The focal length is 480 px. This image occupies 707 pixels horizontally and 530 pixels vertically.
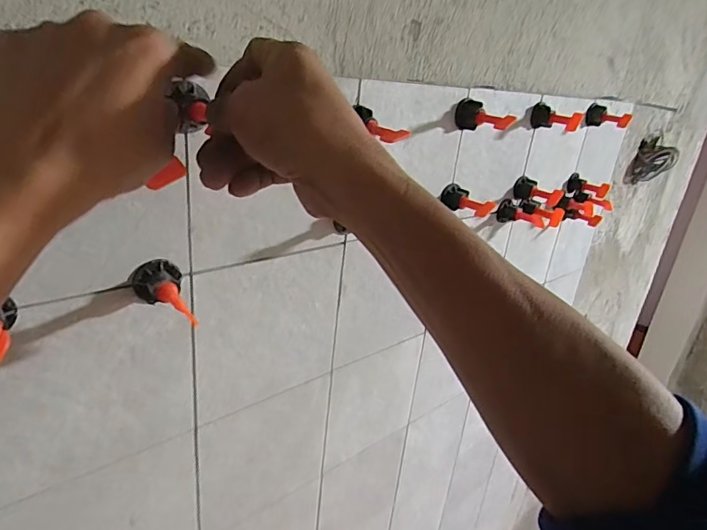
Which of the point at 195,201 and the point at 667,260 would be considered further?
the point at 667,260

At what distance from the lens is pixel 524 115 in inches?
23.25

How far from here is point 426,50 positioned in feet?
1.566

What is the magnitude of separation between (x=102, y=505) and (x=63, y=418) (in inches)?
3.84

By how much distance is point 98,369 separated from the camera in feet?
1.179

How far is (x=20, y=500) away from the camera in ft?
1.183

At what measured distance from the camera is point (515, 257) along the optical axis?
2.329 feet

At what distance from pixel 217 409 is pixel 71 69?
0.312m

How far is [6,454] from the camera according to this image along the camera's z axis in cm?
34.1

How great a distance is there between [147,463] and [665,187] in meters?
1.195

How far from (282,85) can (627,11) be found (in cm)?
68.4

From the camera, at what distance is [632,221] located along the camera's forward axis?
1.070 meters

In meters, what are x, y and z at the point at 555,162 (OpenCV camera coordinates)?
(0.298, -0.151, 0.695)

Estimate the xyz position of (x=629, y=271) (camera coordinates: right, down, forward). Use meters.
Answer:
(0.698, 0.016, 1.182)

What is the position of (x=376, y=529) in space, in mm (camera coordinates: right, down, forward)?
(37, 405, 741)

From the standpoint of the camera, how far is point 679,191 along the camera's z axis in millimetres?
1165

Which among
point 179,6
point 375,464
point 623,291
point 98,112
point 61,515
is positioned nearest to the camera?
point 98,112

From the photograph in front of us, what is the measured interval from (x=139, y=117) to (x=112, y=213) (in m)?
0.114

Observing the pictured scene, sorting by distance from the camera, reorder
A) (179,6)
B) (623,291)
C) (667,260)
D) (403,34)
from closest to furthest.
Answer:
(179,6), (403,34), (623,291), (667,260)

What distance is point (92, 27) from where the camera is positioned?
8.88 inches

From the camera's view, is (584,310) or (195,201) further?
(584,310)

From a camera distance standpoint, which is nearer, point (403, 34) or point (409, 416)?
point (403, 34)

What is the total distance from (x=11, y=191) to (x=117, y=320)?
176mm
